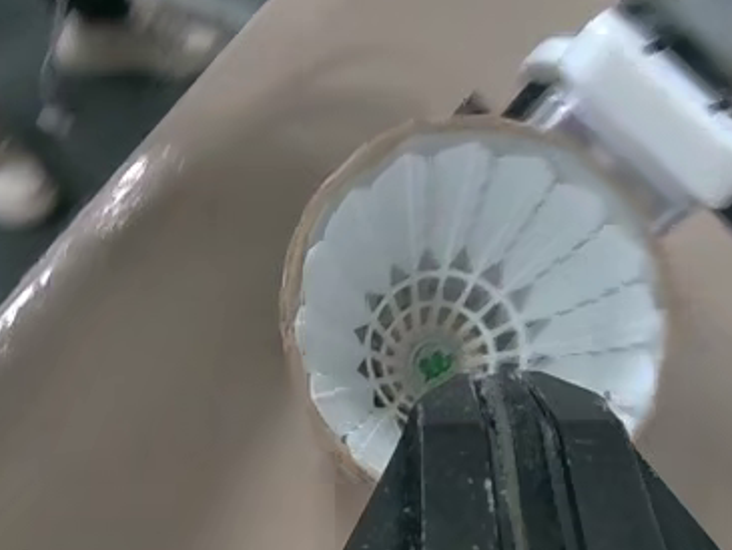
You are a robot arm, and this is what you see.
Q1. Who is nearer to the camera, the surface at (560, 472) or the surface at (588, 91)? Answer in a sentence.
A1. The surface at (560, 472) sits closer.

Q2. Depth of the surface at (430, 318) from the viewer? Use centimetres. Tell me briefly.
A2. 17.0 centimetres.

Q3. Of the surface at (430, 506) and the surface at (366, 149), which has the smaller depth? Answer in a sentence.
A3. The surface at (430, 506) is closer to the camera.

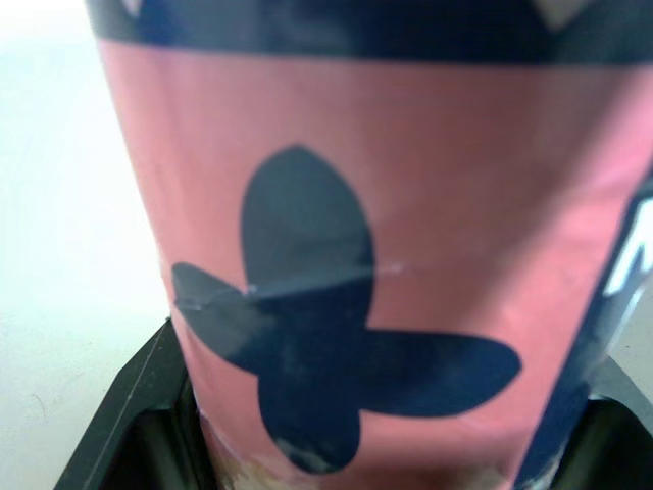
Q4. Who is nearer to the camera, the surface at (128, 415) or the surface at (23, 418)? Answer in a sentence.
A4. The surface at (128, 415) sits closer.

Q5. Depth of the surface at (383, 94) from the viewer? Use centimetres. Tell me briefly.
A5. 4.4 centimetres.

Q6. Of the surface at (415, 83) and the surface at (94, 306), which has the smaller depth? Answer in a sentence.
A6. The surface at (415, 83) is closer to the camera.

